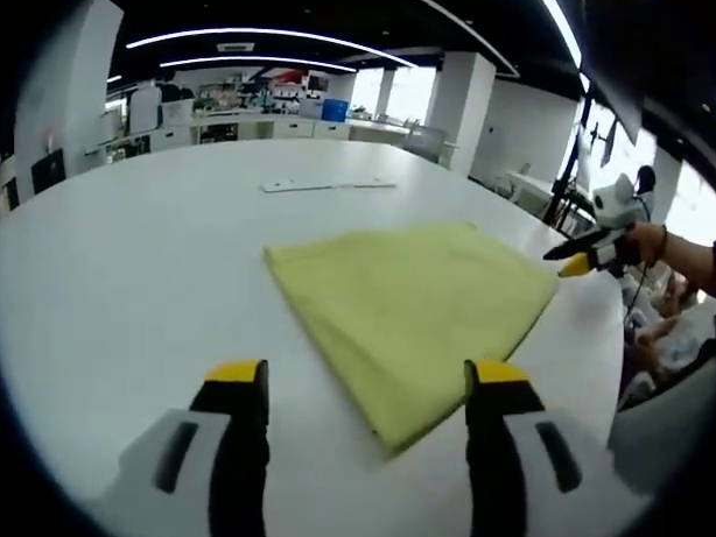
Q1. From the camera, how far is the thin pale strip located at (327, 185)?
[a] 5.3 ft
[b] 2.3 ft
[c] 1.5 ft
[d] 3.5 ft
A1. [c] 1.5 ft

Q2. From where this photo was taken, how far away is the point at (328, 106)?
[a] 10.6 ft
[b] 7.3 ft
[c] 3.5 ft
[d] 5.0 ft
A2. [b] 7.3 ft

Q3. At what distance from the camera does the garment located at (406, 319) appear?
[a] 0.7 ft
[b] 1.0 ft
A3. [a] 0.7 ft

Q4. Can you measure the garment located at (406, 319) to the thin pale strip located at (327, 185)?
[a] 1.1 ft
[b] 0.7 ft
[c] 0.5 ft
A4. [a] 1.1 ft

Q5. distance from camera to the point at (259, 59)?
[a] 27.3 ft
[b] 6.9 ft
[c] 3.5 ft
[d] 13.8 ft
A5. [d] 13.8 ft

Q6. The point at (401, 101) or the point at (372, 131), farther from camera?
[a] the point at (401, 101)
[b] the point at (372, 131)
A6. [a] the point at (401, 101)

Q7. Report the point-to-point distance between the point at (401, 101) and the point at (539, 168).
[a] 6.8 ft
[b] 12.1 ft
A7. [b] 12.1 ft

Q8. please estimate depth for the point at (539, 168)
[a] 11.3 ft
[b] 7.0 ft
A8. [a] 11.3 ft

